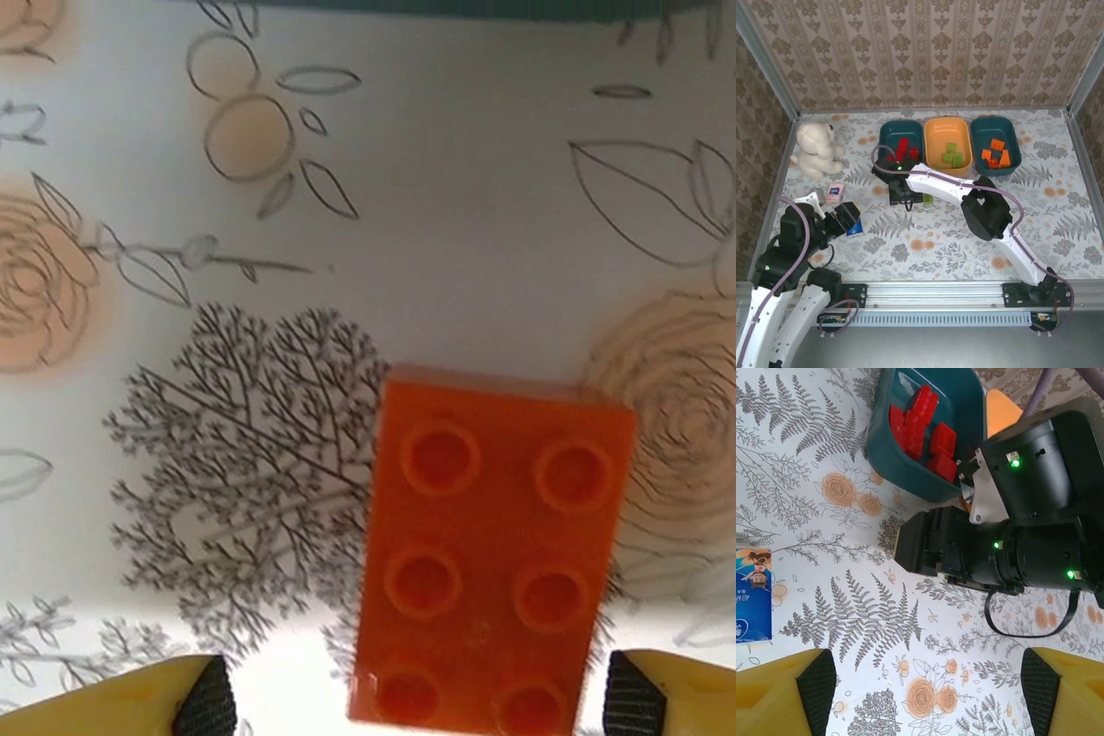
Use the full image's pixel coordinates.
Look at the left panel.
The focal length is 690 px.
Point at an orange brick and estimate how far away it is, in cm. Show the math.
Position in the image: (492, 573)
Edges: (367, 542), (607, 577)
Apparent size = √((607 − 367)² + (577 − 542)²) = 243 px
Actual size ≈ 3.1 cm
Distance from the camera = focal length × actual size ÷ apparent size = 690 × 3.1 ÷ 243 = 8.8 cm
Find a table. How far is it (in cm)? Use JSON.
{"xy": [108, 142], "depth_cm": 9.7}
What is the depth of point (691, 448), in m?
0.104
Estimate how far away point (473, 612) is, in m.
0.089
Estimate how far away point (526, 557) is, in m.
0.087
